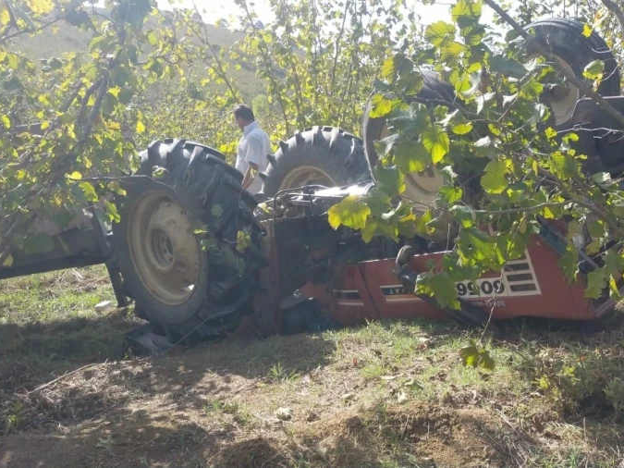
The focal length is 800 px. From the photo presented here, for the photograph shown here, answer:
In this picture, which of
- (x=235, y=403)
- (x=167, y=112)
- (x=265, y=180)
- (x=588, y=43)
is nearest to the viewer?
(x=235, y=403)

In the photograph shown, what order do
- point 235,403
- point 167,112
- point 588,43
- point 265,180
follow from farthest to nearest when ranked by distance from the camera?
1. point 167,112
2. point 265,180
3. point 588,43
4. point 235,403

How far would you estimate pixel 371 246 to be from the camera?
5633 millimetres

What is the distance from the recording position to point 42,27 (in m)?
4.19

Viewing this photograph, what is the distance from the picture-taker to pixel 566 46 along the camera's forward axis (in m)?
5.12

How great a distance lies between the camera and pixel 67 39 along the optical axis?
43279 millimetres

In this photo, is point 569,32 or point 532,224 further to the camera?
point 569,32

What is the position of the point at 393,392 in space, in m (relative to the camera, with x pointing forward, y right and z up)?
(3.78, 0.39, -0.75)

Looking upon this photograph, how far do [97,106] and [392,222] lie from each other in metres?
1.81

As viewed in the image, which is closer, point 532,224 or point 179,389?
point 532,224

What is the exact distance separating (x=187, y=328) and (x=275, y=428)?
2122 millimetres

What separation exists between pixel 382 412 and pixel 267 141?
4.34 m

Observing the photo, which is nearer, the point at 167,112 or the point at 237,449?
the point at 237,449

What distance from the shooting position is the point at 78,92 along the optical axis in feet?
14.6

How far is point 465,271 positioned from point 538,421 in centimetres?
75

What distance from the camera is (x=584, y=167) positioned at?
4.35 m

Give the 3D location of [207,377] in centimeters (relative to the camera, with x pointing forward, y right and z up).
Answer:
(455, -59, -82)

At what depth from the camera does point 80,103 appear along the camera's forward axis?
14.7ft

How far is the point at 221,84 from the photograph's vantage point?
385 inches

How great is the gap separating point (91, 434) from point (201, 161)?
218 centimetres

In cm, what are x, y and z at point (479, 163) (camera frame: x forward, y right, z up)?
(365, 77, 33)

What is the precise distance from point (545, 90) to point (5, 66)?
321cm

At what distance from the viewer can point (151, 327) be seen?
5919 mm
